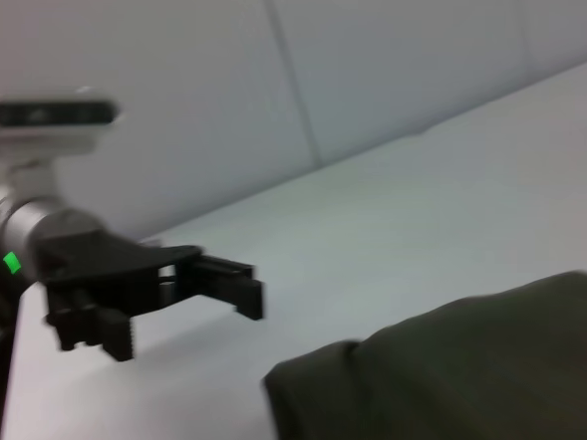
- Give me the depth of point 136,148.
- approximately 86.0cm
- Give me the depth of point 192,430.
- approximately 43.3cm
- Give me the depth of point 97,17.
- approximately 78.6cm
